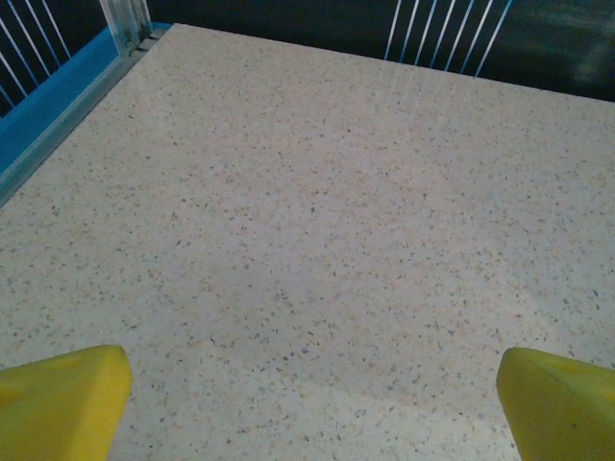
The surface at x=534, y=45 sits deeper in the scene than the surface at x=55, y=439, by 0.344 metres.
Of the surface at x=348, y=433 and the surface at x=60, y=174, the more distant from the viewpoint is the surface at x=60, y=174.
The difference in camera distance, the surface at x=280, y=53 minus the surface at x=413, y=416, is 0.222 metres.
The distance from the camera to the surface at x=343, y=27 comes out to 0.437 metres.
